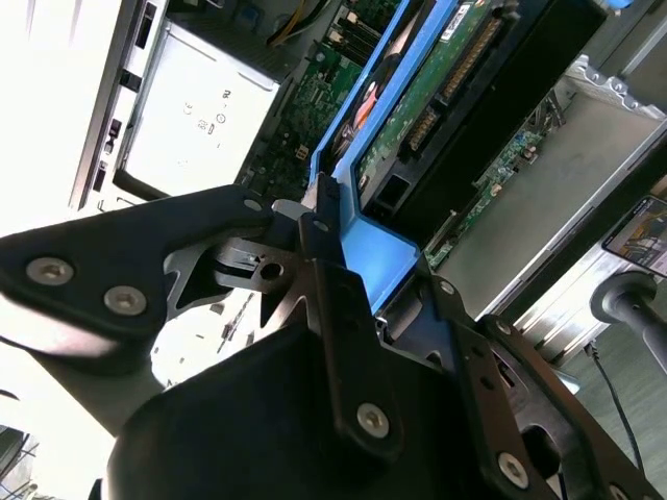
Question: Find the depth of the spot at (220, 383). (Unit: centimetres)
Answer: Roughly 6.5 centimetres

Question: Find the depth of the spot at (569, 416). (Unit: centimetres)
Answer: Roughly 9.1 centimetres

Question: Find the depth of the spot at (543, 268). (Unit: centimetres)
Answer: Roughly 32.0 centimetres

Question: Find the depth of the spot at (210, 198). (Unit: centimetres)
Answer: Roughly 10.2 centimetres

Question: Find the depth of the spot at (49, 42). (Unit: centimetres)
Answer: Roughly 40.3 centimetres

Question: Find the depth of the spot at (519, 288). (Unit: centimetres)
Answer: Roughly 33.3 centimetres

